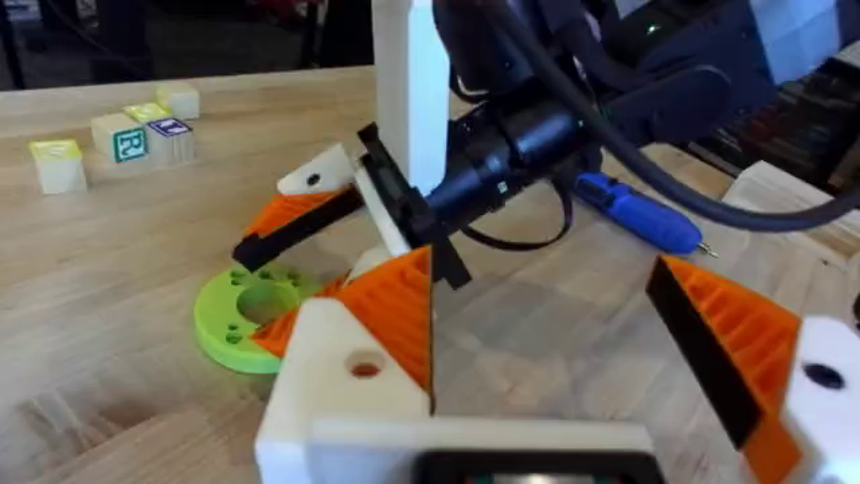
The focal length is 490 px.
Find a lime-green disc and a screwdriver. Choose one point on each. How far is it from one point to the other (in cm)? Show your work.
Lime-green disc: at (243, 300), depth ~ 34.6 cm
Screwdriver: at (632, 209), depth ~ 58.6 cm
Difference in the image plane ~ 38.5 cm
Depth difference = 58.6 - 34.6 = 24.0 cm
Total distance = sqrt(difference in the image plane**2 + depth difference**2) = sqrt(38.5**2 + 24.0**2) = 45.4 cm
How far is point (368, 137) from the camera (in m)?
0.306
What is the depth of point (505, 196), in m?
0.294
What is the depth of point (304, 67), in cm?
276.0
